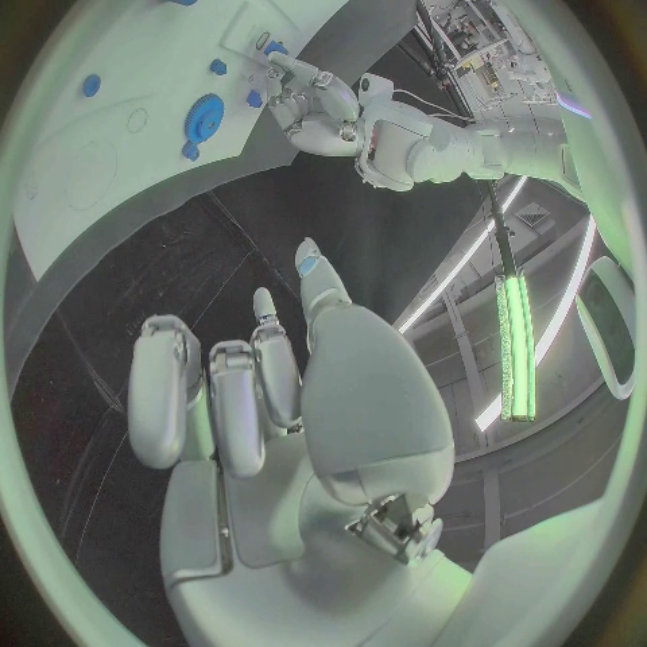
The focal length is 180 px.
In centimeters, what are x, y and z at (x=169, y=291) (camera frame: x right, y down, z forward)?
(-59.2, -10.0, 58.1)

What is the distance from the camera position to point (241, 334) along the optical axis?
0.795 meters

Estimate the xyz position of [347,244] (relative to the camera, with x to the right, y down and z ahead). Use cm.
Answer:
(17.7, -37.9, 105.6)

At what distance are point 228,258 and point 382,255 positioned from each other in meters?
0.916

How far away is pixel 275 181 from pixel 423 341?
271.7cm

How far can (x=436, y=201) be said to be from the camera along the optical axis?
974 mm

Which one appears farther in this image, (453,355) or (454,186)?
(453,355)

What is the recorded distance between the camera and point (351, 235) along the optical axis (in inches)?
40.59

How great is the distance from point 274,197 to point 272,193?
0.019 m

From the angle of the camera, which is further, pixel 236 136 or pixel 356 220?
pixel 356 220

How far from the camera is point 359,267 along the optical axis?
1.139 meters

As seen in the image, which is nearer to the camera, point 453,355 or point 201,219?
point 201,219

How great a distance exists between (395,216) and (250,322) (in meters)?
0.981

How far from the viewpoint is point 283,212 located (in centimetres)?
90.3

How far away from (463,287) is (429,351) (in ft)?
3.486

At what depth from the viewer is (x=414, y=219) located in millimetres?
1021

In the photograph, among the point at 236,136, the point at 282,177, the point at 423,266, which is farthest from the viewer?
the point at 423,266

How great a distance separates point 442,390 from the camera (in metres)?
2.298

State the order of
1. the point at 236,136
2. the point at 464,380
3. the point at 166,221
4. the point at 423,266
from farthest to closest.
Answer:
1. the point at 464,380
2. the point at 423,266
3. the point at 166,221
4. the point at 236,136

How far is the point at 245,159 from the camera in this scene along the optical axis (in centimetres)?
35.3

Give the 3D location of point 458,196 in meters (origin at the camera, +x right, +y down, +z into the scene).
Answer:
(1.026, -0.739, 0.967)

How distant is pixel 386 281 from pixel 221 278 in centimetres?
102.7

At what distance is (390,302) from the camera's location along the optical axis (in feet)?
4.271
